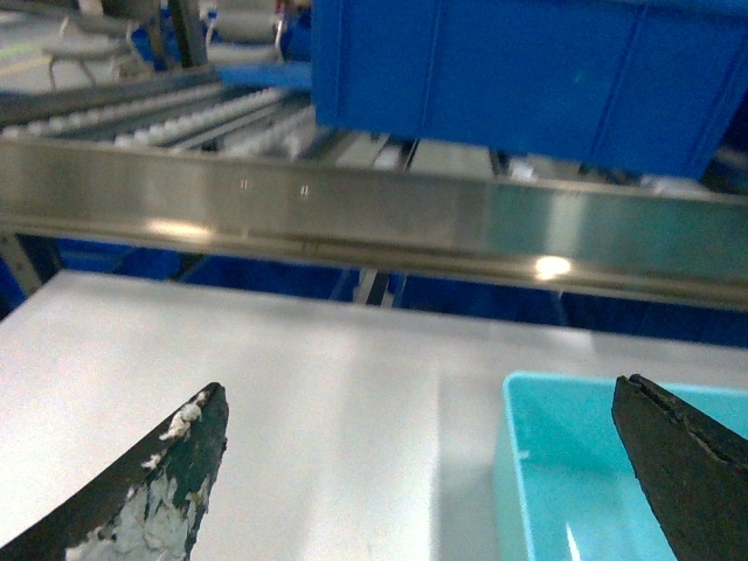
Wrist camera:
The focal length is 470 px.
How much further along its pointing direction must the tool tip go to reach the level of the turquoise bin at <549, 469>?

6.6 inches

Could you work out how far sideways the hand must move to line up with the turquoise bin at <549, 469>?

right 4.9 inches

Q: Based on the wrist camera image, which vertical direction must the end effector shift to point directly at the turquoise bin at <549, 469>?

down

